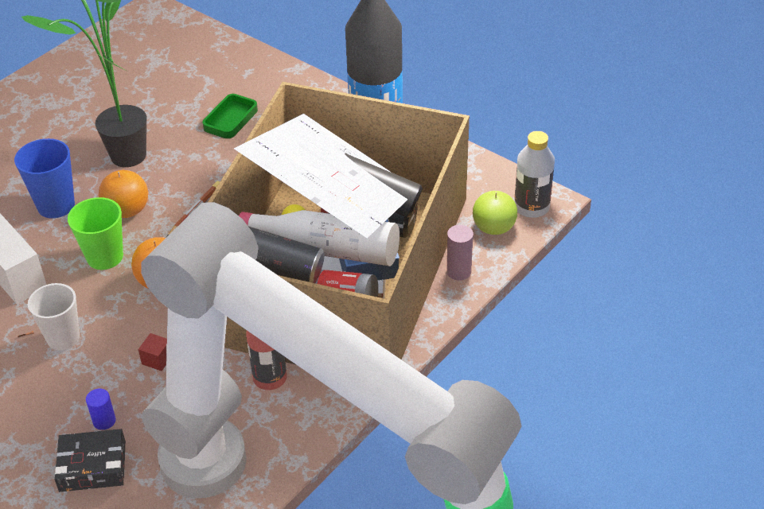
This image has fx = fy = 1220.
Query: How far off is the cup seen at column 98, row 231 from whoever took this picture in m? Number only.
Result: 1.79
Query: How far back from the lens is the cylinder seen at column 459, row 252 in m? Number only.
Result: 1.78
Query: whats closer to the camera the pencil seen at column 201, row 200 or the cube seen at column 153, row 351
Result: cube
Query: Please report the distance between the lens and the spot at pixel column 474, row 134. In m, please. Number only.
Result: 3.47
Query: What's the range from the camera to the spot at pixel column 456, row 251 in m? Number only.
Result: 1.78
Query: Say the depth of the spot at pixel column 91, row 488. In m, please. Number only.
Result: 1.57
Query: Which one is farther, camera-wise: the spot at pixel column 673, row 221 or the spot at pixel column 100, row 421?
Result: spot at pixel column 673, row 221
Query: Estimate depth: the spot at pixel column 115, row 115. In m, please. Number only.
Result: 2.00
